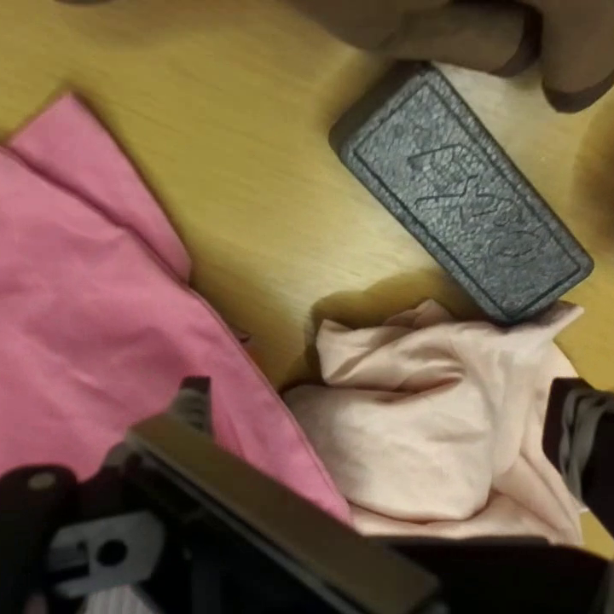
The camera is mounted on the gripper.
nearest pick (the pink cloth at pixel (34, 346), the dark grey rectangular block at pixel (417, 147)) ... dark grey rectangular block
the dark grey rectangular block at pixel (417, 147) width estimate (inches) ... 1.9
